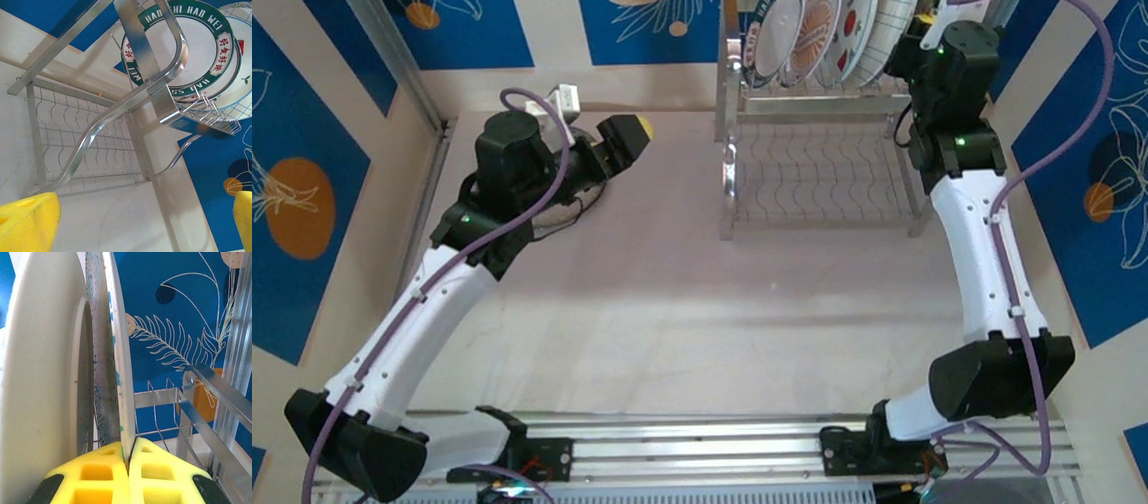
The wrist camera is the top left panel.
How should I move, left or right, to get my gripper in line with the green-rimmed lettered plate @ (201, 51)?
It's right for the green-rimmed lettered plate @ (201, 51).

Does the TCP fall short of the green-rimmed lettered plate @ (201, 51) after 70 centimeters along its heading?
no

